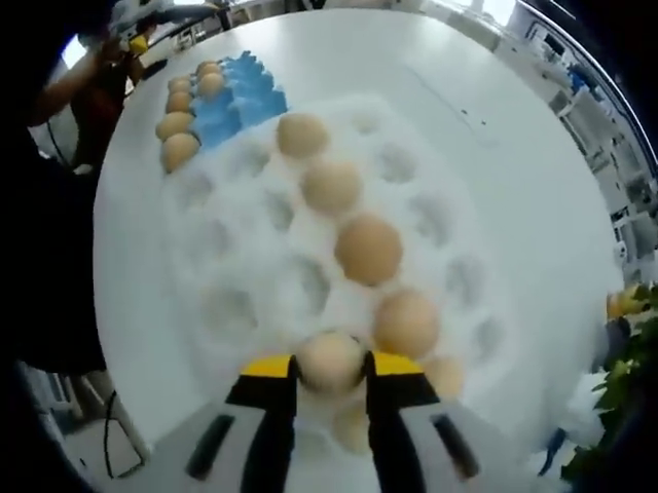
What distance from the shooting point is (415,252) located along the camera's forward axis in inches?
5.27

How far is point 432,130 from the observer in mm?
194

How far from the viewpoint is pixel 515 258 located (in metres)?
0.161

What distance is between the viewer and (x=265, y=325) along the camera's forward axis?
0.124 m

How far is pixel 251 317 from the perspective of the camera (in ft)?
0.410

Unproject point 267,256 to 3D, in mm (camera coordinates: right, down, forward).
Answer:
(-41, 2, 133)

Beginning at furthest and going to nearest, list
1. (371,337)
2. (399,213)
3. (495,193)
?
1. (495,193)
2. (399,213)
3. (371,337)

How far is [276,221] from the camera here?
0.138 m

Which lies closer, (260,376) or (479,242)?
(260,376)

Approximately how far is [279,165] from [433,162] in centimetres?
12.6

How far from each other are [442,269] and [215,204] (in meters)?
0.171

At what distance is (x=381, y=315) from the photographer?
119 millimetres

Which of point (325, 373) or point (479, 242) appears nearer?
point (325, 373)

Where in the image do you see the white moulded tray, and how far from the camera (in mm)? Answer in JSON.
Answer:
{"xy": [247, 298], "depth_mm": 127}

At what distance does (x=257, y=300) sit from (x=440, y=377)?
12.3 centimetres

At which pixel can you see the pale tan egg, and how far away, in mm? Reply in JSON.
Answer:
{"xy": [330, 359], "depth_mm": 100}

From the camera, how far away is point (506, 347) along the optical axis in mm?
140

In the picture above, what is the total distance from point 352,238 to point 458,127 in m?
0.217

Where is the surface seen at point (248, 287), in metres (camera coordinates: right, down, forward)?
(-0.053, 0.021, 0.129)
